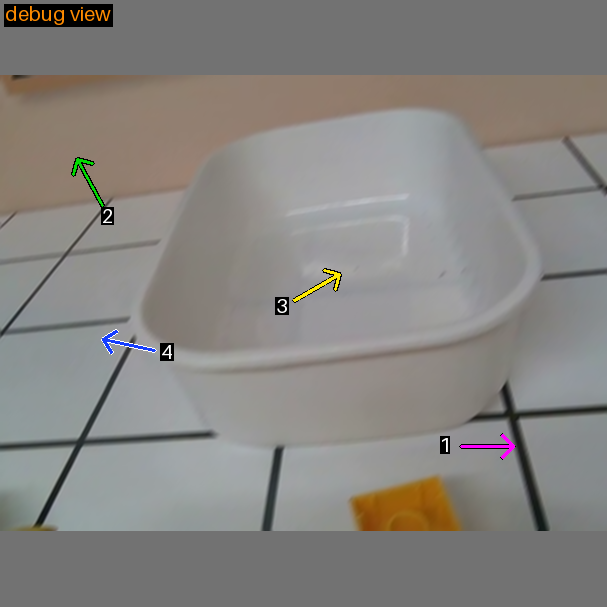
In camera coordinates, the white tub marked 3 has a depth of 342 mm.
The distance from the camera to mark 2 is 500 mm.
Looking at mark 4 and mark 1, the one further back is mark 4.
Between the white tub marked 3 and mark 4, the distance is 148 mm.
